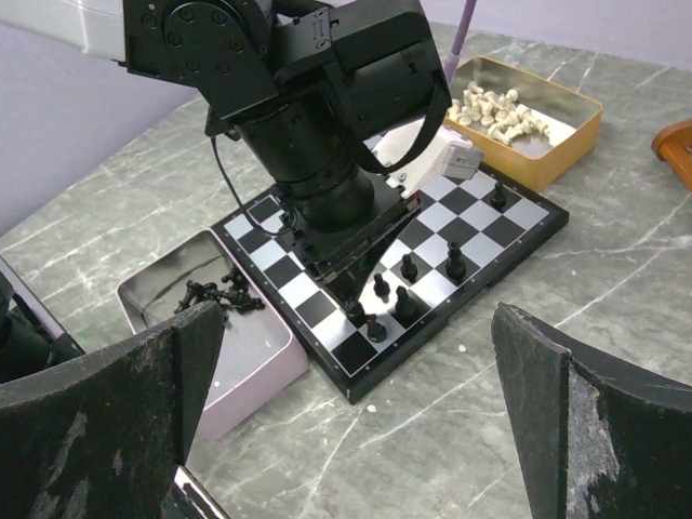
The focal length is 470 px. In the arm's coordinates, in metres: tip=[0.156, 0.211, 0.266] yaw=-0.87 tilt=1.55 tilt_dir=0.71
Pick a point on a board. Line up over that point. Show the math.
Board: at (492, 222)
Spot straight below the gripper: (432, 499)
Gap right in the image ≈ 0.080 m
Gap up in the image ≈ 0.249 m
Image right, in the arm's axes = (cos(yaw), sin(yaw)) = (cos(-0.87), sin(-0.87)) = (0.645, -0.764)
Image up, in the arm's axes = (-sin(yaw), cos(yaw)) = (0.764, 0.645)
Move = gap right · image right + gap up · image up = 0.080 · (0.645, -0.764) + 0.249 · (0.764, 0.645) = (0.242, 0.099) m
New position = tip + move = (0.156, 0.211) + (0.242, 0.099) = (0.398, 0.310) m
Length of the move = √(0.242² + 0.099²) = 0.261 m
Lined up before the move (within 0.02 m)? 0.261 ≥ 0.02, so no
